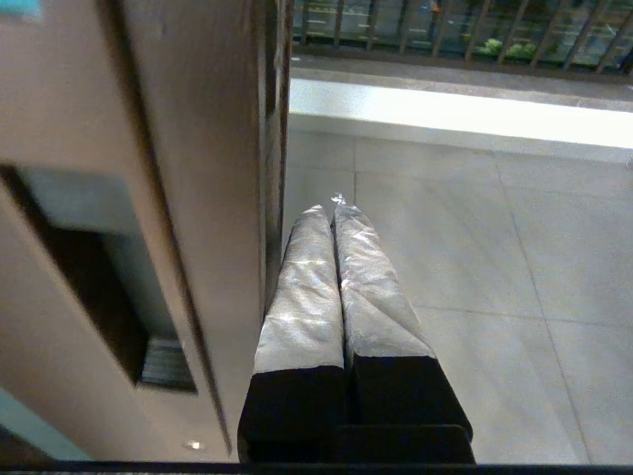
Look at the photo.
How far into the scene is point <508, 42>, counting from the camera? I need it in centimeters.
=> Close to 162.8 cm.
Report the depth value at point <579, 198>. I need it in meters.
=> It's 1.690 m away.
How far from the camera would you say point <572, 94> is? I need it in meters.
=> Estimated at 1.652 m.
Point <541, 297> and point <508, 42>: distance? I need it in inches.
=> About 37.0 in, straight-line.
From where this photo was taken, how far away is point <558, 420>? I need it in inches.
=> 45.0 in or so.
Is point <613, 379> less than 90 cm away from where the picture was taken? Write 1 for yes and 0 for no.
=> 0
